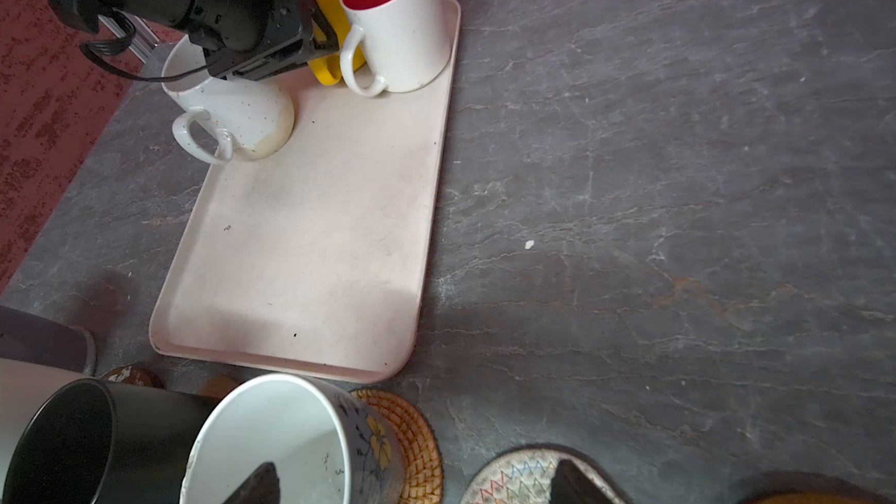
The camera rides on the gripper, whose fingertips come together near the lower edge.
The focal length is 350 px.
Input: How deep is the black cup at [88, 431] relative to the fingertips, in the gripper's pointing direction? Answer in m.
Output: I'd say 0.101 m.
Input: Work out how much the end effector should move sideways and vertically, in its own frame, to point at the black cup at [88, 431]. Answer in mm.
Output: It's 205 mm left and 91 mm down.
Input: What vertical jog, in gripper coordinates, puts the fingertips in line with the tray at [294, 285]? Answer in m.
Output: You'd move 0.051 m down.
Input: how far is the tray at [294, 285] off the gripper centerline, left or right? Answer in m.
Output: 0.099 m left, more or less.
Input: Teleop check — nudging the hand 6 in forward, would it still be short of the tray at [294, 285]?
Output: yes
